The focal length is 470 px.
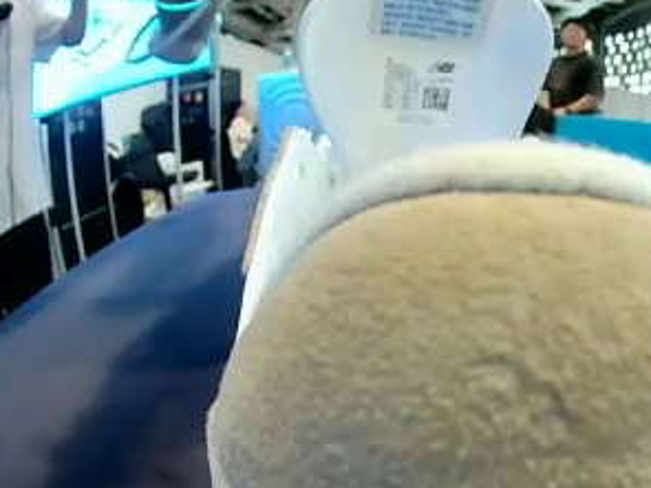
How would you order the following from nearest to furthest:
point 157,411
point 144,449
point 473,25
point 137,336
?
point 473,25 → point 144,449 → point 157,411 → point 137,336

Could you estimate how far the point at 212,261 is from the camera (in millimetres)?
452

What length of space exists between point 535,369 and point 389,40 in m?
0.115

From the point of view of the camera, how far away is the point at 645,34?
5529 mm

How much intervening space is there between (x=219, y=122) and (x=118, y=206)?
1824 mm

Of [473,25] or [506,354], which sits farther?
[473,25]

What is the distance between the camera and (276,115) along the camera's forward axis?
3.214m

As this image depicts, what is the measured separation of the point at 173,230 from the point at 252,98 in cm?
475.1

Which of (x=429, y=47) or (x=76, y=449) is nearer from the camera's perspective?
(x=429, y=47)

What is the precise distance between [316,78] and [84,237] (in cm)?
301.2

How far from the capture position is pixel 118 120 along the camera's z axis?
3477 millimetres

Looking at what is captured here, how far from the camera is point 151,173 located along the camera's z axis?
3.555 meters

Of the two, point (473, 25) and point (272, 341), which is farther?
point (473, 25)

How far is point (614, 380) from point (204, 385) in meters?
0.223

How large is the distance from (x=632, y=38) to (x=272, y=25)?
17.368 ft

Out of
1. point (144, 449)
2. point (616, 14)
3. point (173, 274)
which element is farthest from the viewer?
point (616, 14)

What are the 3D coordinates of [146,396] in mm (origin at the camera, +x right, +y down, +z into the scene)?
(-99, 72, 226)

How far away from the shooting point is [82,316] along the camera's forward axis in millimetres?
360

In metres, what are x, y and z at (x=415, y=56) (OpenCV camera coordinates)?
(0.023, -0.057, 0.130)

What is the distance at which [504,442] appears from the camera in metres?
0.038

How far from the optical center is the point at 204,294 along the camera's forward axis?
364 mm

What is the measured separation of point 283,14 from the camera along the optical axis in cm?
588.8

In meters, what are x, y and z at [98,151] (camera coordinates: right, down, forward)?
(-1.567, -0.704, 2.869)
